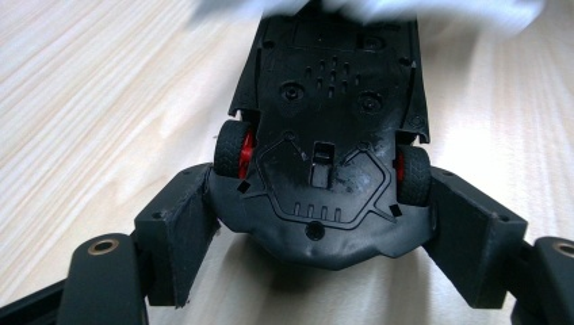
Input: the spot at (512, 232) or the black toy car at (325, 163) nearer to camera
Format: JSON
Output: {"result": "spot at (512, 232)"}
Input: the spot at (469, 22) or the spot at (53, 221) nearer to camera
Format: JSON
Output: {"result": "spot at (53, 221)"}
Input: the spot at (43, 142) or the spot at (215, 155) nearer to camera
Format: JSON
Output: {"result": "spot at (215, 155)"}
Input: Where along the depth axis is the spot at (544, 67), counting from the camera (centimetres)? Format: JSON
Output: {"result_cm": 14.4}
